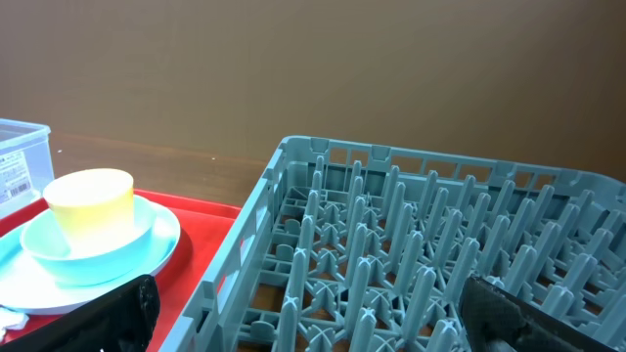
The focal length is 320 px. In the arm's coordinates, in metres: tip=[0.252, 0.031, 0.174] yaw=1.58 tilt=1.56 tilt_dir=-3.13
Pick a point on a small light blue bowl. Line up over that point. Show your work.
Small light blue bowl: at (94, 269)
Where the gripper would land: below the image
Offset right in the image ≈ -0.191 m
Offset up in the image ≈ 0.157 m
Image right, in the arm's axes = (cos(yaw), sin(yaw)) = (cos(1.58), sin(1.58)) = (-0.009, 1.000)
Image up, in the arm's axes = (-sin(yaw), cos(yaw)) = (-1.000, -0.009)
Move = offset right × image right + offset up × image up = -0.191 × (-0.009, 1.000) + 0.157 × (-1.000, -0.009) = (-0.155, -0.192) m
Goal = tip + move = (0.252, 0.031) + (-0.155, -0.192) = (0.097, -0.161) m
Length of the move = √((-0.155)² + (-0.192)²) = 0.247 m
Already lined up (within 0.02 m)? 0.247 ≥ 0.02, so no
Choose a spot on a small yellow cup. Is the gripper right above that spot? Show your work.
Small yellow cup: at (88, 196)
Where the gripper would land: below the image
Offset right in the image ≈ -0.211 m
Offset up in the image ≈ 0.197 m
Image right, in the arm's axes = (cos(yaw), sin(yaw)) = (cos(1.58), sin(1.58)) = (-0.009, 1.000)
Image up, in the arm's axes = (-sin(yaw), cos(yaw)) = (-1.000, -0.009)
Move = offset right × image right + offset up × image up = -0.211 × (-0.009, 1.000) + 0.197 × (-1.000, -0.009) = (-0.195, -0.213) m
Goal = tip + move = (0.252, 0.031) + (-0.195, -0.213) = (0.057, -0.182) m
Length of the move = √((-0.195)² + (-0.213)²) = 0.289 m
Lined up (within 0.02 m)? 0.289 ≥ 0.02, so no
